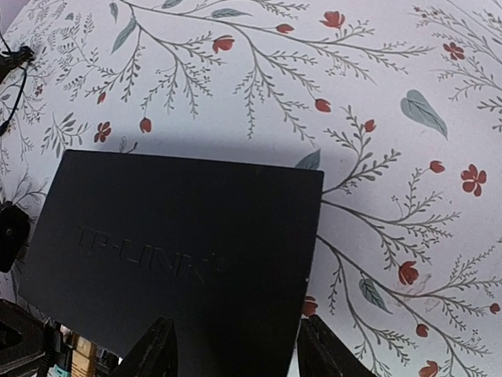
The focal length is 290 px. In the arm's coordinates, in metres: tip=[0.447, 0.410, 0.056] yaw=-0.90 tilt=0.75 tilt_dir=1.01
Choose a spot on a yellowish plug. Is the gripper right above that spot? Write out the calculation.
Yellowish plug: pixel (83, 372)
Spot straight below the gripper: (244, 323)
Offset right in the picture ≈ -0.089 m
Offset up in the picture ≈ -0.039 m
Picture right, in the arm's axes = (cos(yaw), sin(yaw)) = (cos(-0.90), sin(-0.90)) = (0.622, -0.783)
Picture up, in the arm's axes = (-sin(yaw), cos(yaw)) = (0.783, 0.622)
Move = offset right * picture right + offset up * picture up = -0.089 * (0.622, -0.783) + (-0.039) * (0.783, 0.622) = (-0.086, 0.045) m
Target = tip + move = (0.447, 0.410) + (-0.086, 0.045) = (0.361, 0.455) m
Length of the move = sqrt((-0.086)^2 + 0.045^2) = 0.097 m
Lined up (within 0.02 m)? 0.097 >= 0.02, so no
